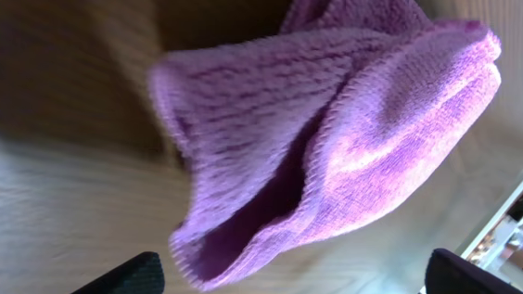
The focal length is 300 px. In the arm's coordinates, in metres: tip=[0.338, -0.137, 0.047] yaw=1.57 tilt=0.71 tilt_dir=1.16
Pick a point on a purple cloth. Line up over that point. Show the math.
Purple cloth: pixel (318, 114)
Where the gripper would land: (251, 223)
Gap right in the picture ≈ 0.027 m
Gap up in the picture ≈ 0.036 m
Picture right, in the arm's axes = (cos(yaw), sin(yaw)) = (cos(1.57), sin(1.57)) = (0.001, 1.000)
Picture up, in the arm's axes = (-sin(yaw), cos(yaw)) = (-1.000, 0.001)
Move = gap right * picture right + gap up * picture up = 0.027 * (0.001, 1.000) + 0.036 * (-1.000, 0.001) = (-0.036, 0.027) m
New position = tip + move = (0.338, -0.137) + (-0.036, 0.027) = (0.302, -0.110) m
Length of the move = sqrt((-0.036)^2 + 0.027^2) = 0.045 m
Already lined up (within 0.02 m)? 0.045 >= 0.02, so no
